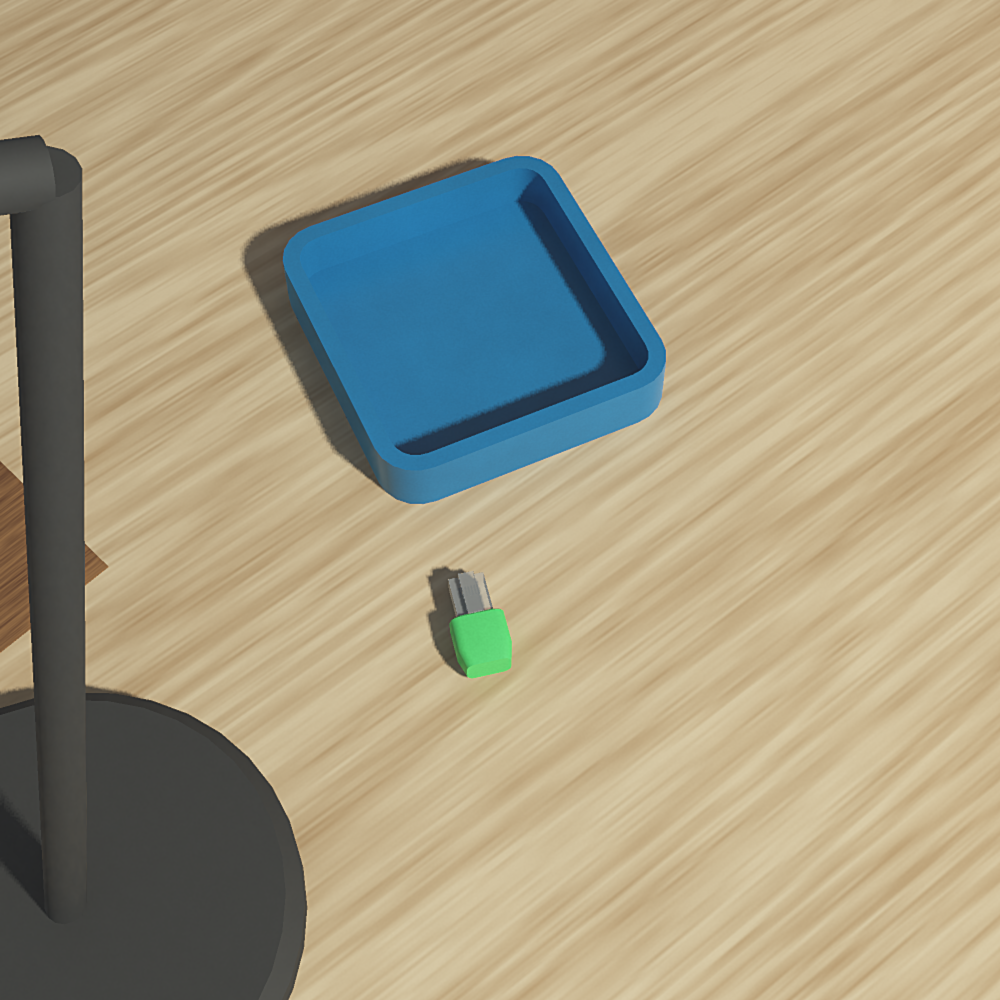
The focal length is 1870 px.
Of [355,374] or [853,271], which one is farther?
[853,271]

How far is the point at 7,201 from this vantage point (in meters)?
0.298

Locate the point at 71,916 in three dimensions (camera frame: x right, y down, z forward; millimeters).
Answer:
(-122, 118, 532)

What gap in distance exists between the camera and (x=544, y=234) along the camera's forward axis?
2.247 feet

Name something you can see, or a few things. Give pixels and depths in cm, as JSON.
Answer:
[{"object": "tray", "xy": [473, 328], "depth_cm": 66.3}]

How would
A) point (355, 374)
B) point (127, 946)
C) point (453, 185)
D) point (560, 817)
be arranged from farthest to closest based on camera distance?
point (453, 185) → point (355, 374) → point (560, 817) → point (127, 946)

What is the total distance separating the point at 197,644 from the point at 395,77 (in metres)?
0.253

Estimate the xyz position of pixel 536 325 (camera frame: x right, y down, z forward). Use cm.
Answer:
(1.3, -6.2, 66.3)

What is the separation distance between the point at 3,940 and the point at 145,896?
4.1cm

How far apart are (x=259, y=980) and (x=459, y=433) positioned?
7.93 inches

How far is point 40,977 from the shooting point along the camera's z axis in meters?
0.527

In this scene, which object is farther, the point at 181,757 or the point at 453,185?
the point at 453,185

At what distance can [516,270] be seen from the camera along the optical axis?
676mm

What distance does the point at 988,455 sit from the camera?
2.091 ft

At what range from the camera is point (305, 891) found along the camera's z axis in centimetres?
55.1

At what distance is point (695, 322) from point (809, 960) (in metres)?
0.232

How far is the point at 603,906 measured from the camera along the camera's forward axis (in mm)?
555

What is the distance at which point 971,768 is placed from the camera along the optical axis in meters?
0.578
